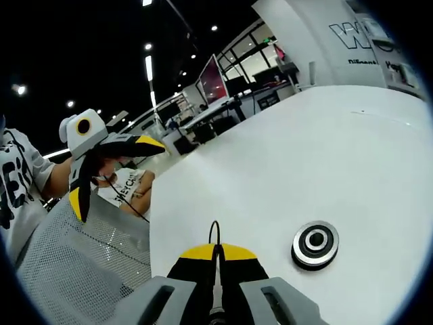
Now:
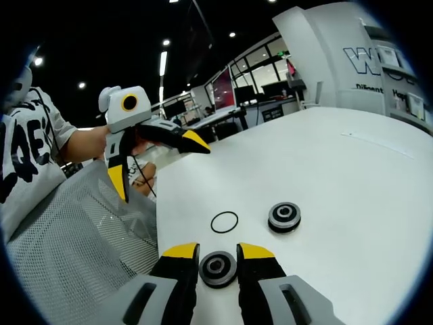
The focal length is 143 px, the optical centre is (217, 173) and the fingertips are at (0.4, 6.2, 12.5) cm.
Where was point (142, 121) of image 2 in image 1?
[100, 141]
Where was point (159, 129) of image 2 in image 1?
[117, 144]
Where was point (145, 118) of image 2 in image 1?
[102, 138]
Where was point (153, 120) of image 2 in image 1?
[111, 137]
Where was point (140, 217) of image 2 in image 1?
[132, 240]
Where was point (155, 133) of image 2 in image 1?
[116, 149]
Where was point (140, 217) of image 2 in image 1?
[131, 240]
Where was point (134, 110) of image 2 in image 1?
[90, 132]
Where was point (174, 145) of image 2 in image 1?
[134, 155]
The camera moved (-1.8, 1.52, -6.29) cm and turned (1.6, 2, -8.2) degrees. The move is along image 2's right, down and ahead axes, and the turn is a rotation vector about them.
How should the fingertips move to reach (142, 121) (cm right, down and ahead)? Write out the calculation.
Match in image 1: (100, 141)
Lens distortion: too large to triangulate
Estimated depth ~ 21.2 cm
Right of the camera ~ -13.0 cm
Down from the camera ~ -8.9 cm
From the fingertips = (right, down, depth) - fingertips = (-13.0, -8.9, 21.2) - (0.4, 6.2, 12.5) = (-13.4, -15.1, 8.7) cm
Between the fingers? no
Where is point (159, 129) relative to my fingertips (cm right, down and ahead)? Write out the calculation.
Match in image 1: (117, 144)
Lens distortion: too large to triangulate
Estimated depth ~ 20.5 cm
Right of the camera ~ -9.2 cm
Down from the camera ~ -6.8 cm
From the fingertips = (right, down, depth) - fingertips = (-9.2, -6.8, 20.5) - (0.4, 6.2, 12.5) = (-9.6, -13.0, 8.0) cm
Between the fingers? no
